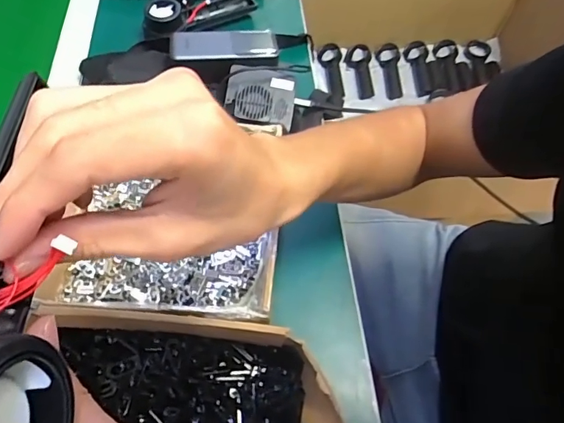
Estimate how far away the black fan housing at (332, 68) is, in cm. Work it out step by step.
Edges: (324, 44), (342, 99)
Actual span ≈ 13.7 cm
Span in pixels = √((342 − 324)² + (99 − 44)²) = 58 px
Focal length ≈ 450 px
Distance from the camera = focal length × actual span / span in pixels = 450 × 13.7 / 58 = 106.3 cm
